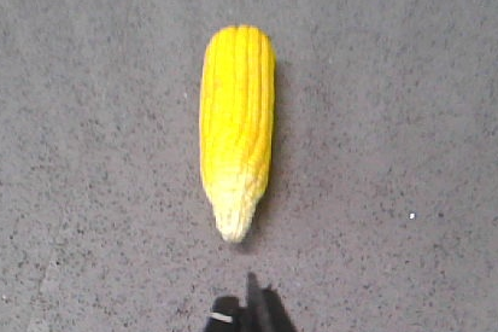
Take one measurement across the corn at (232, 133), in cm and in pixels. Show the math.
Actual size ≈ 4.4 cm
Opposite edges: (200, 132), (270, 135)
Size in the image = √((270 − 200)² + (135 − 132)²) = 70 px
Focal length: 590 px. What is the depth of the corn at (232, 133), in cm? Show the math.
Distance from the camera = focal length × actual size ÷ size in the image = 590 × 4.4 ÷ 70 = 37.1 cm
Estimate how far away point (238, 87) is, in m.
0.39
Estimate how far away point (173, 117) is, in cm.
43.7
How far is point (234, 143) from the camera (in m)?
0.36
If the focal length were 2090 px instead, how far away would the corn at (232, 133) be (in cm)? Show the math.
Distance from the camera = focal length × actual size ÷ size in the image = 2090 × 4.4 ÷ 70 = 131.4 cm
